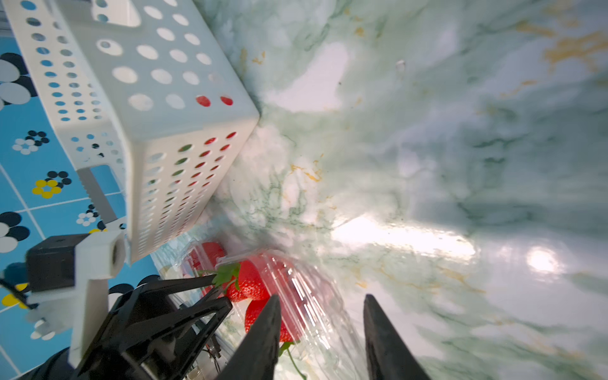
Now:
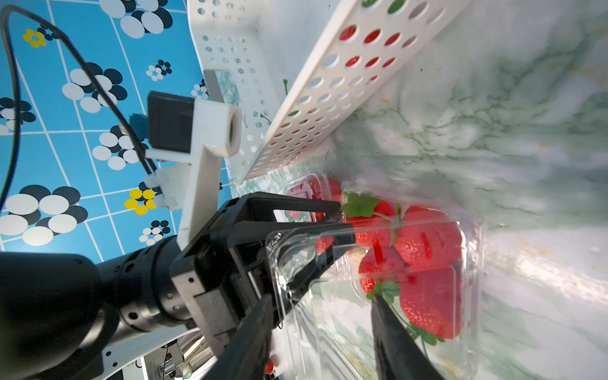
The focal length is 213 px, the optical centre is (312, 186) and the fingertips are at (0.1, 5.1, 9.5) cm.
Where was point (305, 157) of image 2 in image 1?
[193, 224]
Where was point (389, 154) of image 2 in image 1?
[237, 226]
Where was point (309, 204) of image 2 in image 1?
[196, 283]
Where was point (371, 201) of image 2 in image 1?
[230, 267]
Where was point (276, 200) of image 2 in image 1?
[167, 288]
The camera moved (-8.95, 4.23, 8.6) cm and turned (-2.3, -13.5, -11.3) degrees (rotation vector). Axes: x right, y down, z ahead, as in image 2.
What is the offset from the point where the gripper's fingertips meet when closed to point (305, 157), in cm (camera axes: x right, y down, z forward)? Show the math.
Same point in image 1: (193, 224)
Lens distortion: small
With the camera's turn undone = (193, 224) rotated by (2.3, 13.5, 11.3) degrees = (249, 195)
Shift in x = 249 − 305 = -56 px
Pixels from centre = 249 − 312 = -63 px
Depth = (focal length × move right − pixels from centre × move ahead) ÷ shift = (213 × (-8.95) − (-63) × 8.6) ÷ (-56) = (-1906.35 − (-541.8)) ÷ (-56) = -1364.55 ÷ (-56) = 24.4 cm
Right of the camera ≈ -0.9 cm
Down from the camera ≈ -3.2 cm
From the fingertips = (right, down, depth) − fingertips = (-0.9, -3.2, 24.4) − (0.1, 5.1, 9.5) = (-1.0, -8.3, 14.9) cm
Between the fingers? no
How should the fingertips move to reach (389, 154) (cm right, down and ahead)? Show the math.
Same point in image 1: (237, 226)
Lens distortion: small
With the camera's turn undone = (237, 226) rotated by (2.3, 13.5, 11.3) degrees = (285, 206)
Shift in x = 285 − 389 = -104 px
Pixels from centre = 285 − 312 = -27 px
Depth = (focal length × move right − pixels from centre × move ahead) ÷ shift = (213 × (-8.95) − (-27) × 8.6) ÷ (-104) = (-1906.35 − (-232.2)) ÷ (-104) = -1674.15 ÷ (-104) = 16.1 cm
Right of the camera = (x − centre x) × depth ÷ focal length = (389 − 312) × 16.1 ÷ 213 = 5.8 cm
Down from the camera = (y − centre y) × depth ÷ focal length = (154 − 186) × 16.1 ÷ 213 = -2.4 cm
From the fingertips = (right, down, depth) − fingertips = (5.8, -2.4, 16.1) − (0.1, 5.1, 9.5) = (5.7, -7.5, 6.6) cm
Between the fingers? no
